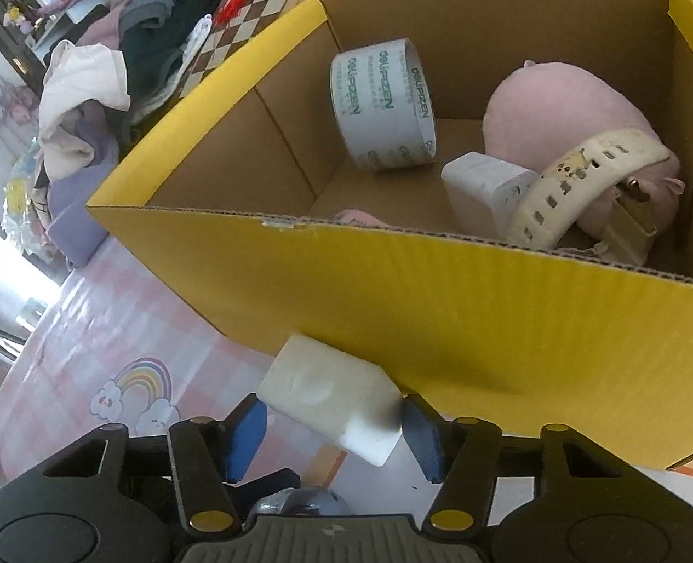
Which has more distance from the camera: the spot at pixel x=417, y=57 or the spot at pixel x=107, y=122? spot at pixel x=107, y=122
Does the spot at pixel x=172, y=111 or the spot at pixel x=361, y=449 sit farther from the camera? spot at pixel x=172, y=111
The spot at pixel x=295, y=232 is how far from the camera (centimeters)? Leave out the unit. 8.7
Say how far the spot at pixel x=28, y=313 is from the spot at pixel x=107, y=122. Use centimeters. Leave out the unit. 250.0
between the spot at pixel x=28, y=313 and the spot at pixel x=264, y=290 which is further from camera spot at pixel x=28, y=313
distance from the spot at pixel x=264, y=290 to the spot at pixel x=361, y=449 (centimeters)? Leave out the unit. 6.4
